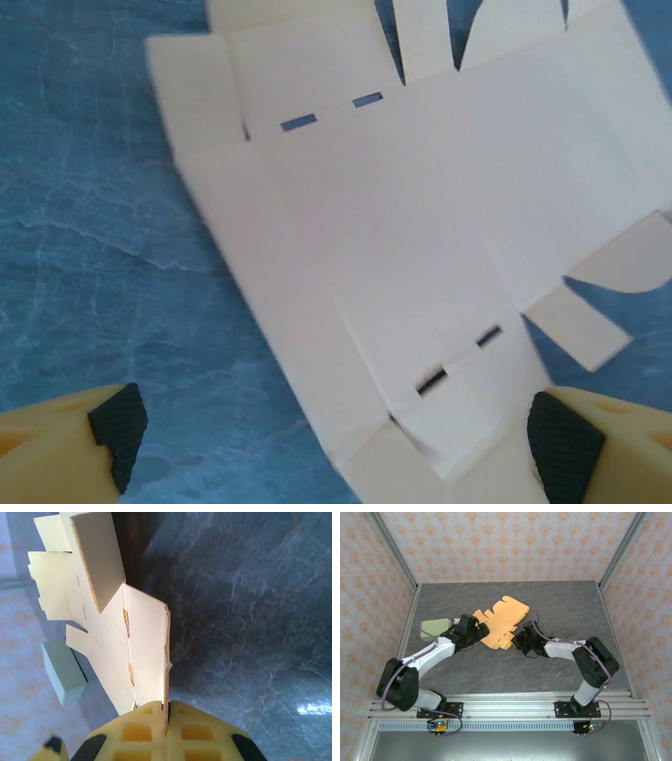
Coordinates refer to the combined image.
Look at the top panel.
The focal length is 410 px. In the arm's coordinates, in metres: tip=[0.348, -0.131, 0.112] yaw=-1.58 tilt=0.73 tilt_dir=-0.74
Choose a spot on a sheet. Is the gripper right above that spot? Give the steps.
Sheet: pixel (420, 220)
Where the gripper would land: (220, 345)
Error right in the picture ≈ 0.111 m
Error up in the picture ≈ 0.061 m
Picture right, in the arm's axes = (cos(yaw), sin(yaw)) = (cos(-1.58), sin(-1.58)) = (-0.009, -1.000)
Picture up, in the arm's axes = (-sin(yaw), cos(yaw)) = (1.000, -0.009)
Move = error right · picture right + error up · picture up = 0.111 · (-0.009, -1.000) + 0.061 · (1.000, -0.009) = (0.060, -0.112) m
New position = tip + move = (0.348, -0.131) + (0.060, -0.112) = (0.408, -0.243) m
Length of the move = √(0.060² + (-0.112)²) = 0.127 m
Lined up (within 0.02 m)? 0.127 ≥ 0.02, so no
